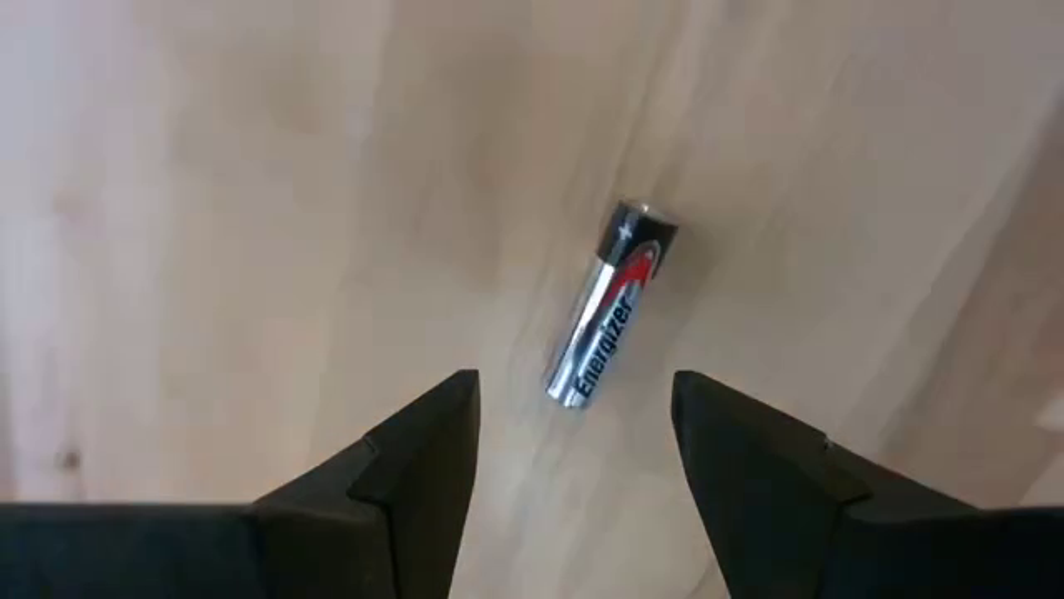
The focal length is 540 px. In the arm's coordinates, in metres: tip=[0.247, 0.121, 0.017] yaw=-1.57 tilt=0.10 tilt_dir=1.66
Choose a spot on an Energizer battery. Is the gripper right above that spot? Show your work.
Energizer battery: at (609, 305)
Going straight down, the gripper lands at: (586, 349)
Offset right in the image ≈ 0.005 m
Offset up in the image ≈ 0.012 m
Image right, in the arm's axes = (cos(yaw), sin(yaw)) = (cos(-1.57), sin(-1.57)) = (0.001, -1.000)
Image up, in the arm's axes = (-sin(yaw), cos(yaw)) = (1.000, 0.001)
Move = offset right × image right + offset up × image up = 0.005 × (0.001, -1.000) + 0.012 × (1.000, 0.001) = (0.012, -0.005) m
Target = tip + move = (0.247, 0.121) + (0.012, -0.005) = (0.259, 0.116) m
Length of the move = √(0.012² + (-0.005)²) = 0.013 m
Lined up (within 0.02 m)? 0.013 < 0.02, so yes
